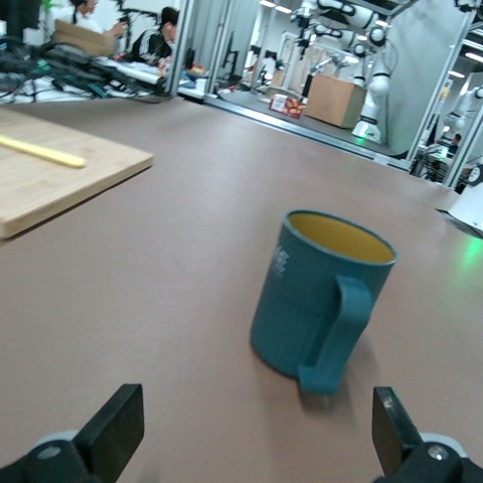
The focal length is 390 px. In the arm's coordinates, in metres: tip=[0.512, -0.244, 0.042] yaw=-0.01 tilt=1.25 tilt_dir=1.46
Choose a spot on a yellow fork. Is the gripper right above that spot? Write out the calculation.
Yellow fork: pixel (22, 144)
Going straight down, the gripper lands at: (231, 472)
Offset right in the picture ≈ -0.289 m
Offset up in the picture ≈ 0.329 m
Picture right, in the arm's axes = (cos(yaw), sin(yaw)) = (cos(-0.01), sin(-0.01)) = (1.000, -0.010)
Picture up, in the arm's axes = (-sin(yaw), cos(yaw)) = (0.010, 1.000)
Move = offset right × picture right + offset up × picture up = -0.289 × (1.000, -0.010) + 0.329 × (0.010, 1.000) = (-0.286, 0.332) m
Goal = tip + move = (0.512, -0.244) + (-0.286, 0.332) = (0.226, 0.088) m
Length of the move = √((-0.286)² + 0.332²) = 0.438 m
Lined up (within 0.02 m)? 0.438 ≥ 0.02, so no
